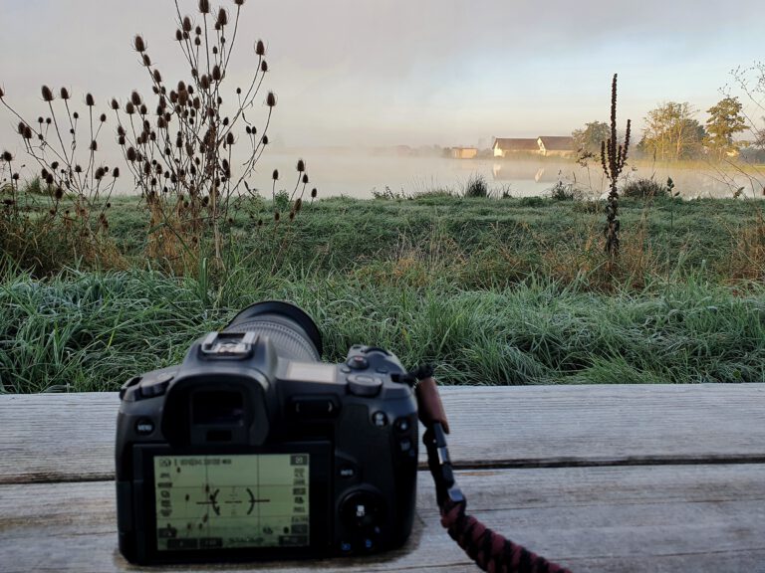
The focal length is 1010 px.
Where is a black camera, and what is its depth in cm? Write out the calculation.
Position in the image: (265, 448)
Edges: (119, 469), (414, 427)
Apparent size = sqrt((414 - 119)^2 + (469 - 427)^2) = 298 px
Real size: about 15.0 cm
Distance = focal length * real size / apparent size = 1010 * 15.0 / 298 = 50.8 cm
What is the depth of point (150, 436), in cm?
50.0
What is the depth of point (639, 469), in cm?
60.8
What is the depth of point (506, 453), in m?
0.619
